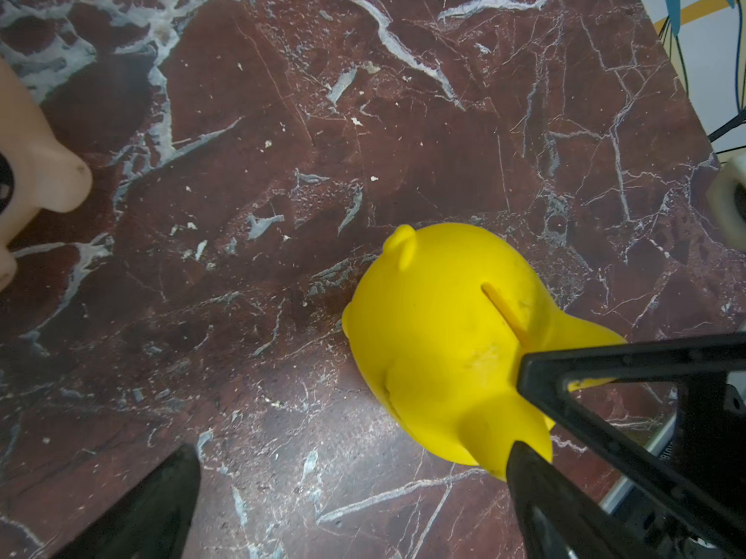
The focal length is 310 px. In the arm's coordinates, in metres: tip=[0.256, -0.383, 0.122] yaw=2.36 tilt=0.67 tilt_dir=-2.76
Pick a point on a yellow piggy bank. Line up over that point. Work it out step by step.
Yellow piggy bank: at (451, 309)
Spot straight below the gripper: (300, 388)
Gap right in the image ≈ 0.045 m
Gap up in the image ≈ 0.042 m
Image right, in the arm's axes = (cos(yaw), sin(yaw)) = (cos(2.36), sin(2.36)) = (-0.710, 0.704)
Image up, in the arm's axes = (-sin(yaw), cos(yaw)) = (-0.704, -0.710)
Move = gap right × image right + gap up × image up = 0.045 × (-0.710, 0.704) + 0.042 × (-0.704, -0.710) = (-0.062, 0.002) m
New position = tip + move = (0.256, -0.383) + (-0.062, 0.002) = (0.194, -0.381) m
Distance to move = √((-0.062)² + 0.002²) = 0.062 m
Lined up before moving (within 0.02 m)? 0.062 ≥ 0.02, so no
